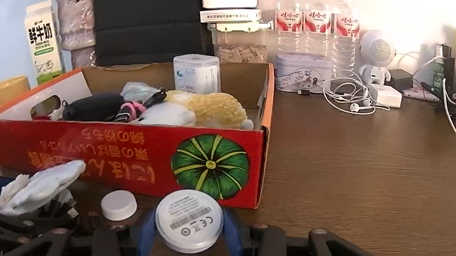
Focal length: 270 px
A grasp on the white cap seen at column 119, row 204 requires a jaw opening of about 3.0 cm.
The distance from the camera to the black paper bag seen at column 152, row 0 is 49.3 cm.
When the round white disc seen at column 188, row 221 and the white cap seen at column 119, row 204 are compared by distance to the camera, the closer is the round white disc.
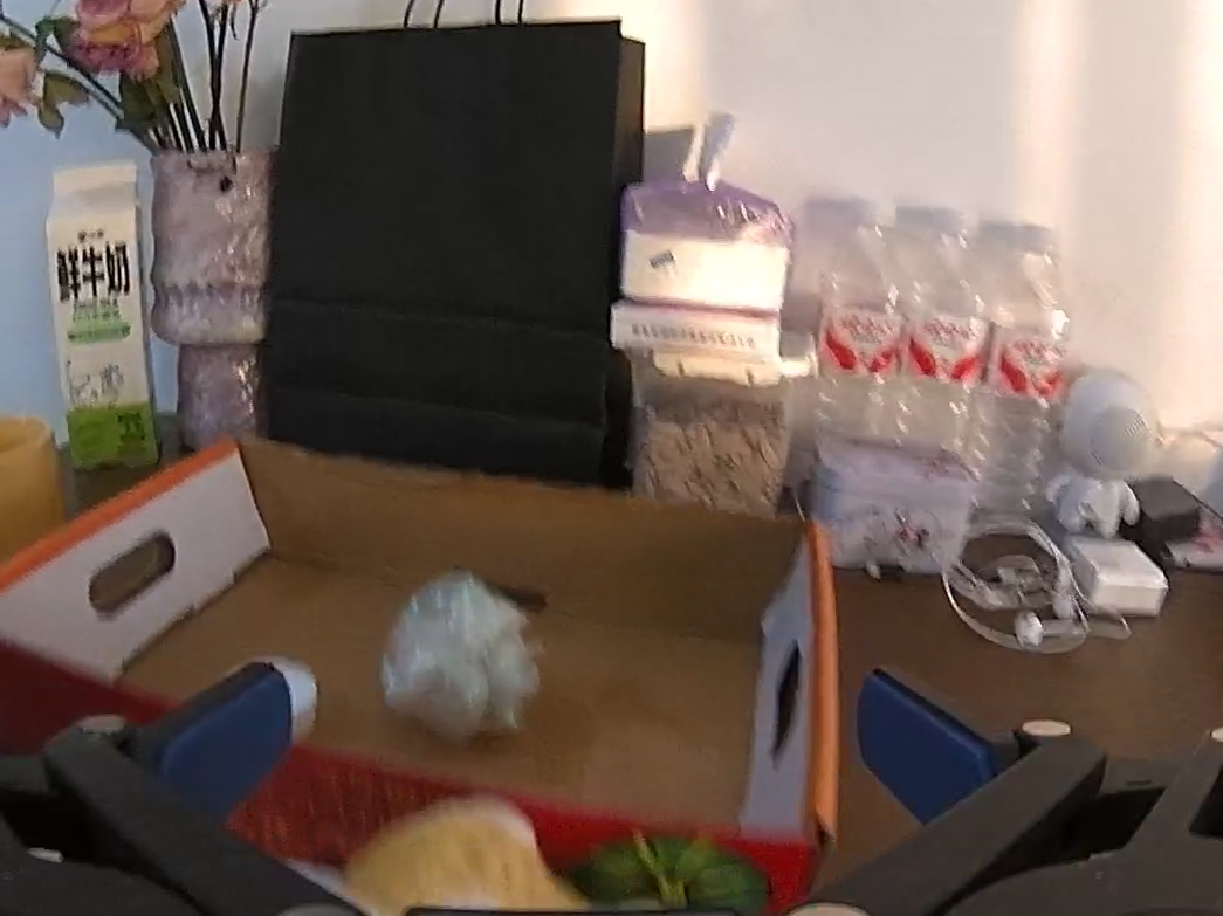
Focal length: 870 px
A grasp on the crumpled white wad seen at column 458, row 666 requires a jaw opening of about 6.5 cm.
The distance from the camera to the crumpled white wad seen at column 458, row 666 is 33.7 cm.
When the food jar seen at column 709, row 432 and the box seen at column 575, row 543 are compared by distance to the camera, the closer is the box.
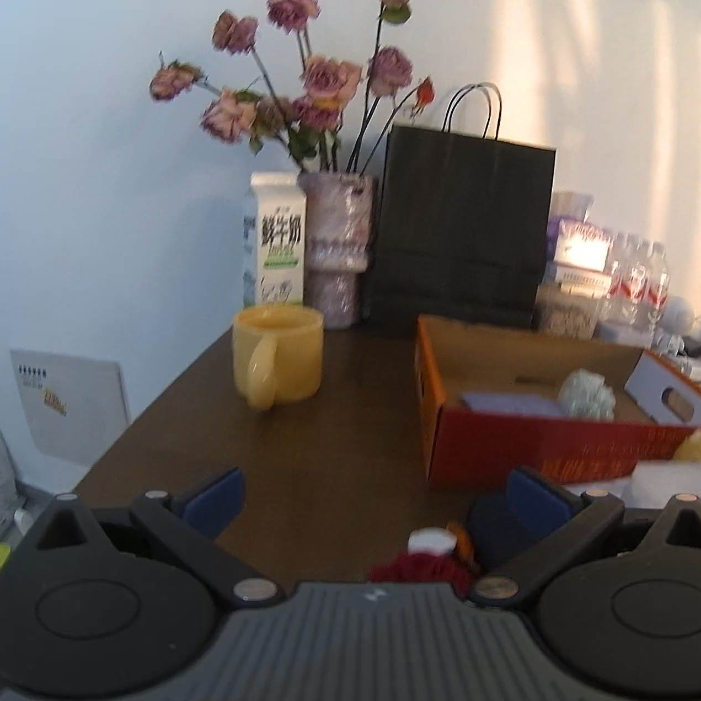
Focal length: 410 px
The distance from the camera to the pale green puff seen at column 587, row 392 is 38.8 cm.
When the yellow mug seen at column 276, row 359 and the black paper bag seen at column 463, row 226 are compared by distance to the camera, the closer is the yellow mug.
